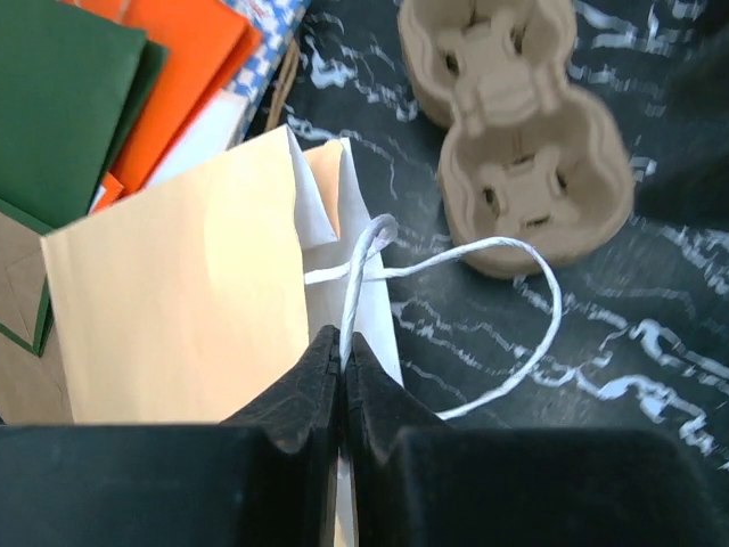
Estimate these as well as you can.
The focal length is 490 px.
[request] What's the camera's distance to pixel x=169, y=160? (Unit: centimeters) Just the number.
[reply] 37.7
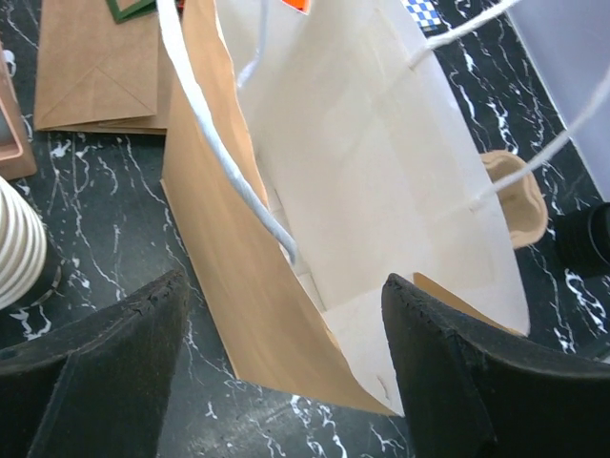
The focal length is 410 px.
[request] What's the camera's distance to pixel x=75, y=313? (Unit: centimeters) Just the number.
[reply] 35.9
